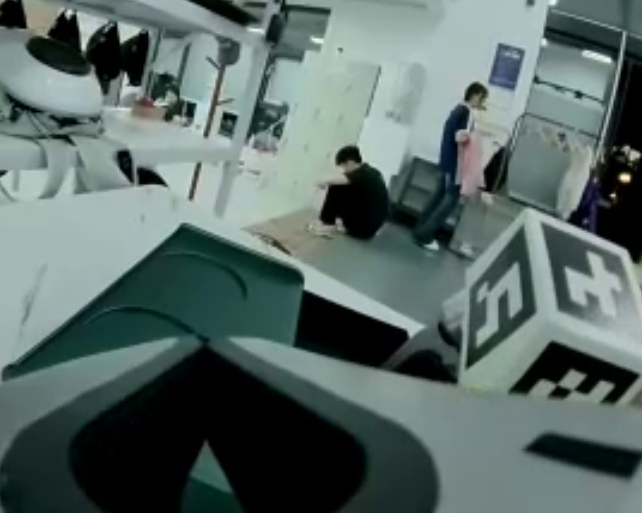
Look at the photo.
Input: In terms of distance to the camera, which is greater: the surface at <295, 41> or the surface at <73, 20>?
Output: The surface at <295, 41>
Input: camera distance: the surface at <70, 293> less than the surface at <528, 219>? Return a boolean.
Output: False
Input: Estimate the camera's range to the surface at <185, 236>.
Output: 34.9 cm
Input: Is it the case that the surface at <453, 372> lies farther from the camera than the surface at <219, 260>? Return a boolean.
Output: False
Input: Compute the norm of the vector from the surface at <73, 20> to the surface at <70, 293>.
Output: 127.4 cm
